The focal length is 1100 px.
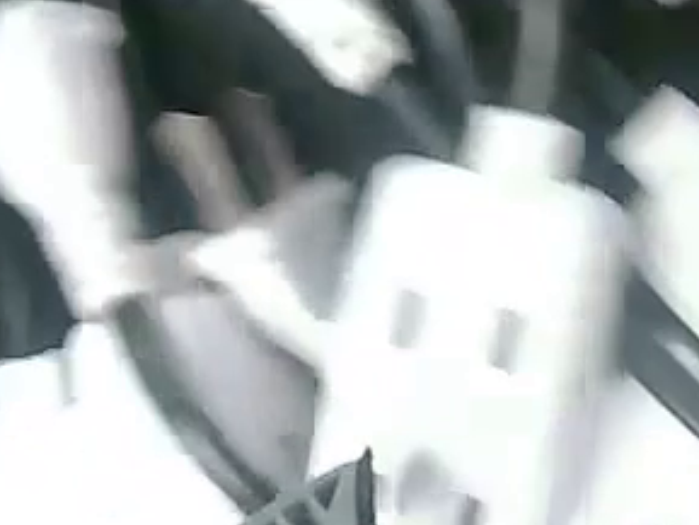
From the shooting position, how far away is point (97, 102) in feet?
0.547

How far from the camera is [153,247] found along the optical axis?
168 mm

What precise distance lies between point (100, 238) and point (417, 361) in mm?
50

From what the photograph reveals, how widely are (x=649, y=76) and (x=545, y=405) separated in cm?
4.9

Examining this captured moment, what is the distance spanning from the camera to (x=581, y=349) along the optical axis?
0.474 ft

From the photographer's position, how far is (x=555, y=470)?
0.147 meters

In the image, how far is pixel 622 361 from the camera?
14.8cm

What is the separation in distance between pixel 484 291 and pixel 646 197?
1.03 inches

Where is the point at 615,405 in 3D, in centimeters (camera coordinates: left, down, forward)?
(-3.7, 2.0, 14.9)

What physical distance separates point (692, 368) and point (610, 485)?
0.021 meters

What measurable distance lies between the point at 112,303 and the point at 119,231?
0.011 meters

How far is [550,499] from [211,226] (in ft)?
0.208

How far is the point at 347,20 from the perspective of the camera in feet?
0.509

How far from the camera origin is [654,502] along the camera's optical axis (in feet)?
0.489

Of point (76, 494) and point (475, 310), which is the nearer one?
point (475, 310)

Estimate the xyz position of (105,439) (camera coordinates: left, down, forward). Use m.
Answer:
(0.037, 0.027, 0.172)

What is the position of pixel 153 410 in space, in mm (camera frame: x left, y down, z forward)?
(29, 22, 169)

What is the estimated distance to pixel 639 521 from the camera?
15.0 centimetres

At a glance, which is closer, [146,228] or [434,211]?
[434,211]

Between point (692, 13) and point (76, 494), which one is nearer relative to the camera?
point (692, 13)

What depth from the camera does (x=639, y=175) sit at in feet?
0.491
